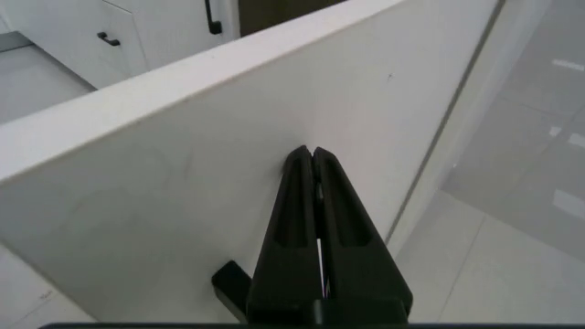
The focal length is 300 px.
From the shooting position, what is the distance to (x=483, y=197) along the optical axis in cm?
98.9

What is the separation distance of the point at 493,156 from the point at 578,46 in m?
0.341

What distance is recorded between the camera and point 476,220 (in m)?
0.949

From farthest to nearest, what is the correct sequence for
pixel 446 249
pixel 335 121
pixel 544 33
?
pixel 446 249 → pixel 544 33 → pixel 335 121

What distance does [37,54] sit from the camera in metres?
1.712

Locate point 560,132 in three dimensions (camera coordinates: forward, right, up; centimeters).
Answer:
(77.0, 71.4, 8.5)

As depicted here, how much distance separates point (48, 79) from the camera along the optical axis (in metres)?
1.556

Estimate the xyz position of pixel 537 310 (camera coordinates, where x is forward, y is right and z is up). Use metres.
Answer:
(0.746, 0.632, -0.368)

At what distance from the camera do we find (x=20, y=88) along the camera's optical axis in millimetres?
1483

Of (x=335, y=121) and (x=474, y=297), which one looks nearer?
(x=335, y=121)

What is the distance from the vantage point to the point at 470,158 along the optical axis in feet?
3.092

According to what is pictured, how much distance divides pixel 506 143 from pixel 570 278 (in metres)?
0.403

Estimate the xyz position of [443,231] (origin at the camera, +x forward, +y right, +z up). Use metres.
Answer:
(0.924, 0.482, -0.208)

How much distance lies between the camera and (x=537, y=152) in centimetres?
82.5

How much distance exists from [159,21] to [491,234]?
1.124 metres

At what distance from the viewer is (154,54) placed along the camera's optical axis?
0.855m

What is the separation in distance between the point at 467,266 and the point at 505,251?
5.57 inches

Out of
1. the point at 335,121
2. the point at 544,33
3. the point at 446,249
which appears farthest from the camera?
the point at 446,249

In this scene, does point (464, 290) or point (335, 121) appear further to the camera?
point (464, 290)

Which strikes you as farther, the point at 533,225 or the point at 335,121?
the point at 533,225

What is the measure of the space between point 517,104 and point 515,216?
0.386m

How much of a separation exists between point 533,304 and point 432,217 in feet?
1.064

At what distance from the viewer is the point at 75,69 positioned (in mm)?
1522
